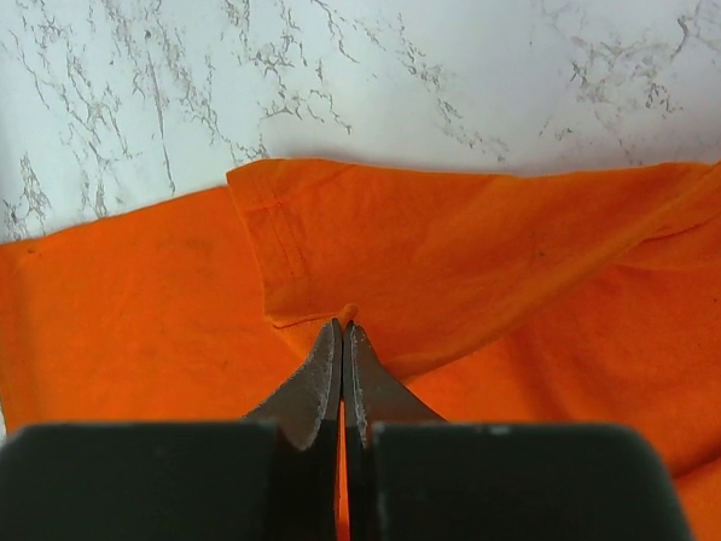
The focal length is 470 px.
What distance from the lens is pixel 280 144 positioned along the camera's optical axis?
0.835ft

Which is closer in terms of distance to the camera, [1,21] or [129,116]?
[129,116]

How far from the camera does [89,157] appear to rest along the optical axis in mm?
324

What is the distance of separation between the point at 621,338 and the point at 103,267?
324 mm

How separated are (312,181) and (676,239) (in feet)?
0.533

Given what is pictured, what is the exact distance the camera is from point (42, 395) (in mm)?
391

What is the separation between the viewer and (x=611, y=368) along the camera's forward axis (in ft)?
0.655

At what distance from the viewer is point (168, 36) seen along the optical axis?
0.277 m

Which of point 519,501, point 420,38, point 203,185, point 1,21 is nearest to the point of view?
point 519,501

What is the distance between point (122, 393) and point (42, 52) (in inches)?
9.92

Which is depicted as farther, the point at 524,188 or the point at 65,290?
the point at 65,290

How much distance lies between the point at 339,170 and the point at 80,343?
0.262 meters

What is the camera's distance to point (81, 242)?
33.9cm

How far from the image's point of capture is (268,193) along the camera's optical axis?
0.833ft

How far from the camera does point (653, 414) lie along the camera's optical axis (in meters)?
0.193

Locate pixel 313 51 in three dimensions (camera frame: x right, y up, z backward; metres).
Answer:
(-0.024, 0.111, -0.238)

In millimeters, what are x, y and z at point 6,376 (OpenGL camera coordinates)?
(-316, -94, -411)

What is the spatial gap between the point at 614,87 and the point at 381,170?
102 millimetres

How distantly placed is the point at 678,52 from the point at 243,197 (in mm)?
205

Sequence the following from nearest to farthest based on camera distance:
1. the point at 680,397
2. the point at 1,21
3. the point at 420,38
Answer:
the point at 680,397, the point at 420,38, the point at 1,21

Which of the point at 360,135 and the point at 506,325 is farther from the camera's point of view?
the point at 360,135

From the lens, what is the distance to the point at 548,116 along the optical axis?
197mm

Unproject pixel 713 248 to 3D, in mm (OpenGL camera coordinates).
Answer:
(132, 8, -178)
